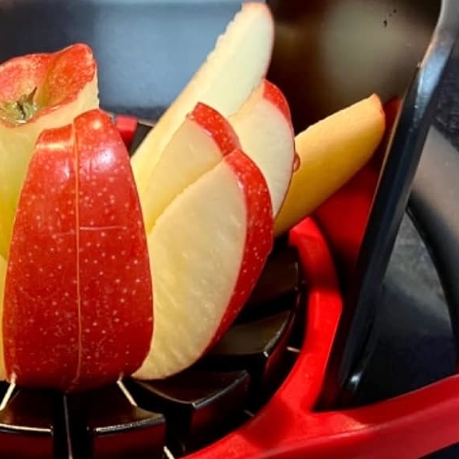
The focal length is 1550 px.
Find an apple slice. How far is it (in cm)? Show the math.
Position in the image: (76, 263)
Edges: (71, 388), (86, 113)
Size in the image = √((86 - 71)² + (388 - 113)²) = 275 px
Actual size ≈ 5.1 cm
Depth = focal length × actual size / size in the image = 1550 × 5.1 / 275 = 28.7 cm
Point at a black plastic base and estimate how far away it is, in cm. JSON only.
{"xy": [57, 415], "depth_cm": 30.2}
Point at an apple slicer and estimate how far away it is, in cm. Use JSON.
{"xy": [52, 445], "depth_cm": 29.4}
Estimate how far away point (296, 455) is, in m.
0.294
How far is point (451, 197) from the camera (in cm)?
33.9
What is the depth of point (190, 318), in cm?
30.1
